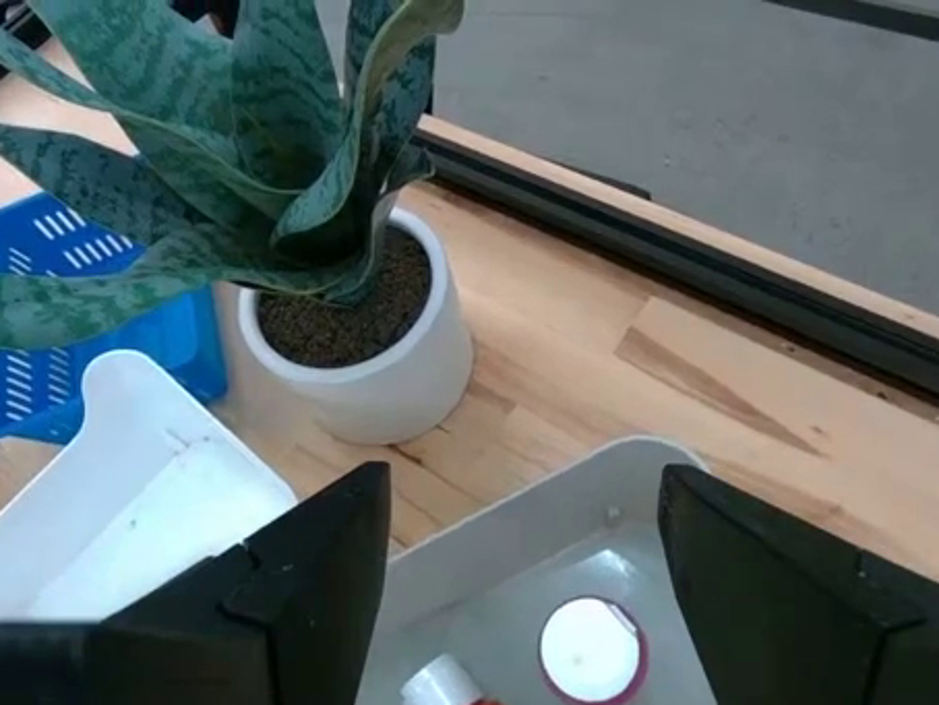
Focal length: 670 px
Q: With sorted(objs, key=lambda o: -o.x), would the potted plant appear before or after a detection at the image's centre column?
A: after
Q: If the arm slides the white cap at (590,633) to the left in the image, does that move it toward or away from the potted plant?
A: toward
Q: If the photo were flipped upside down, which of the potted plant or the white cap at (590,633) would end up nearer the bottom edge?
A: the potted plant
